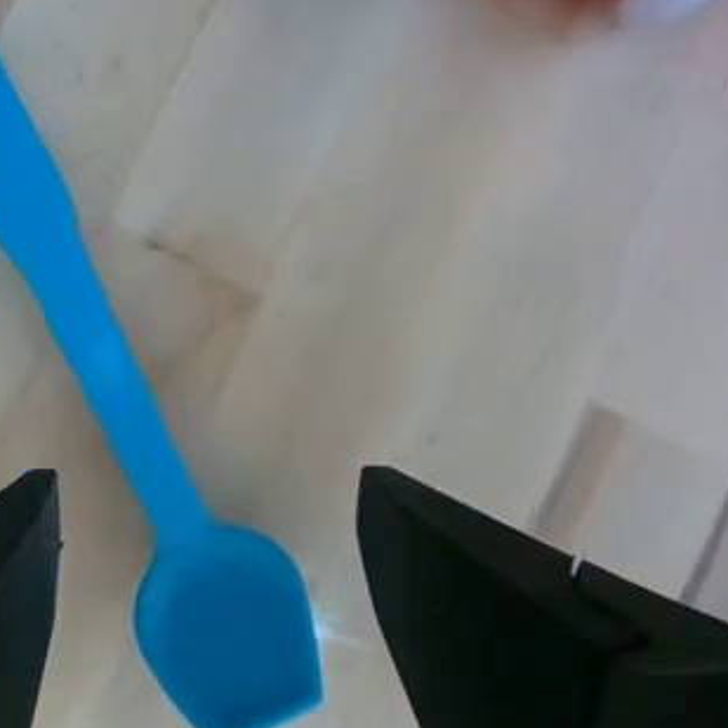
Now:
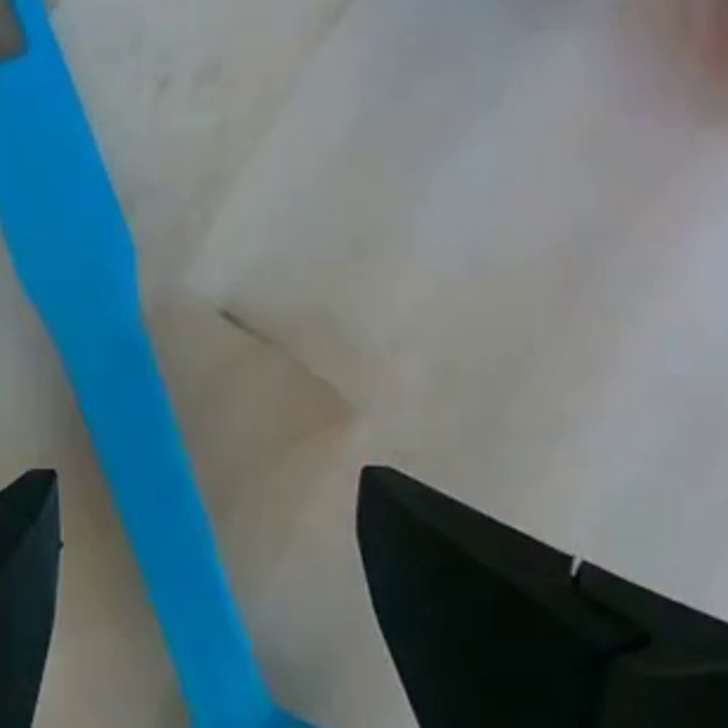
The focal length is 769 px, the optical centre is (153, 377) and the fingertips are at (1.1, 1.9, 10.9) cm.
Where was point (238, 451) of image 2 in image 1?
[172, 339]
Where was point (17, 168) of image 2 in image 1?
out of view
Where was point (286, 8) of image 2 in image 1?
[168, 7]
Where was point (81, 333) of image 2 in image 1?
[43, 268]
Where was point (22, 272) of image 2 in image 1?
out of view
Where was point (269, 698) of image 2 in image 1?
[215, 518]
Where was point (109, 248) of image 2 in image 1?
[57, 213]
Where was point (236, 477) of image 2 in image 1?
[173, 358]
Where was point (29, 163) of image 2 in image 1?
out of view
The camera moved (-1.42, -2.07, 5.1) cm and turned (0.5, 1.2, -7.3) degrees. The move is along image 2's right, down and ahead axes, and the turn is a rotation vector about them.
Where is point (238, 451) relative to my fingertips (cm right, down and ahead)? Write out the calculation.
Match in image 1: (172, 339)
Lens distortion: small
Corrected for the turn = (172, 339) rotated by (-0.5, -1.2, 7.3) degrees = (160, 347)
Shift in y = 347 - 451 = -104 px
Pixels from centre = 347 - 377 = -30 px
Depth = (focal length · move down - pixels from centre · move ahead) / shift = (769 · (-2.07) - (-30) · 5.1) / (-104) = (-1591.83 - (-153)) / (-104) = -1438.83 / (-104) = 13.8 cm
Right of the camera = (x - centre x) · depth / focal length = (238 - 153) · 13.8 / 769 = 1.5 cm
Down from the camera = (y - centre y) · depth / focal length = (451 - 377) · 13.8 / 769 = 1.3 cm
From the fingertips = (right, down, depth) - fingertips = (1.5, 1.3, 13.8) - (1.1, 1.9, 10.9) = (0.4, -0.6, 2.9) cm
If I closed now, would that point be between the fingertips? no
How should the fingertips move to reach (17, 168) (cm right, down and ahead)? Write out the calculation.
Match in image 1: out of view, so can't triangulate
Depth ≈ 13.4 cm
Right of the camera = (x - centre x) · depth / focal length = (17 - 153) · 13.4 / 769 = -2.4 cm
Down from the camera = (y - centre y) · depth / focal length = (168 - 377) · 13.4 / 769 = -3.6 cm
From the fingertips = (right, down, depth) - fingertips = (-2.4, -3.6, 13.4) - (1.1, 1.9, 10.9) = (-3.5, -5.5, 2.5) cm
If I closed now, would that point be between the fingertips? no
